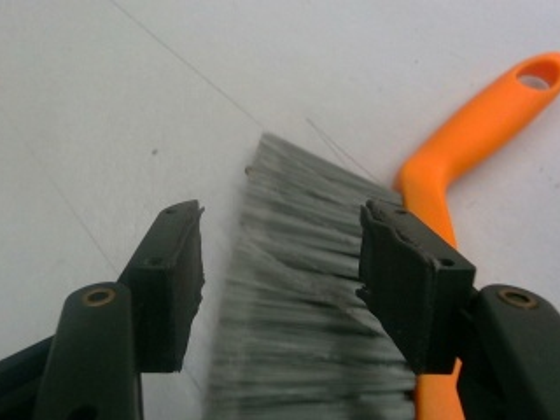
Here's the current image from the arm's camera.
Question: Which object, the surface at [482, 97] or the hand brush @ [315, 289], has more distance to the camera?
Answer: the surface at [482, 97]

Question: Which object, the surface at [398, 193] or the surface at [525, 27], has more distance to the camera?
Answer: the surface at [525, 27]

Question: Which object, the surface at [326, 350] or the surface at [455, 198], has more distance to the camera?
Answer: the surface at [455, 198]

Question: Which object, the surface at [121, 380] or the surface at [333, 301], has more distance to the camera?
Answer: the surface at [333, 301]

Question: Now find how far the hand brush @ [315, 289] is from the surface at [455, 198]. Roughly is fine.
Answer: Close to 7 centimetres.

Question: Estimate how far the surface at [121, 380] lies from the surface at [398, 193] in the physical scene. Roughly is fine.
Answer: I get 14 centimetres.

